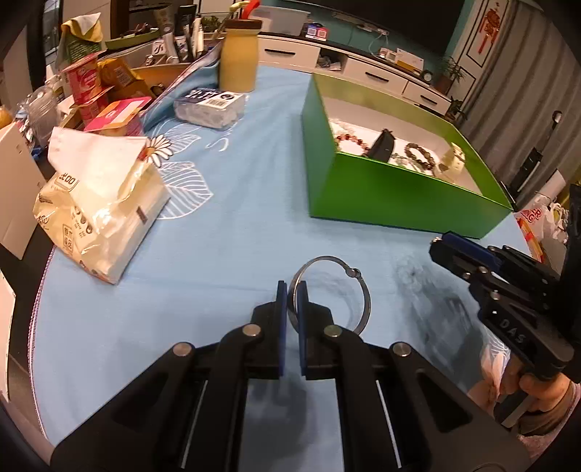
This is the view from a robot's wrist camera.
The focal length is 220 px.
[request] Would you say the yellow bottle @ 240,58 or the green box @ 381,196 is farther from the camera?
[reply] The yellow bottle.
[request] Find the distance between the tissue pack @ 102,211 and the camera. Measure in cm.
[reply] About 11.0 cm.
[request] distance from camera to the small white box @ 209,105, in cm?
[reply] About 23.1 cm.
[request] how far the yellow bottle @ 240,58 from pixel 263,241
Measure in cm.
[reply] About 30.9 cm.
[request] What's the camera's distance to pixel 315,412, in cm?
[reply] About 11.2 cm.
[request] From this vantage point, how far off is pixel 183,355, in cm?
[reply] About 6.2 cm.
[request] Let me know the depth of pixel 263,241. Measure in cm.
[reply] About 17.8 cm.
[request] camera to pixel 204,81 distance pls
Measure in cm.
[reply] About 27.1 cm.
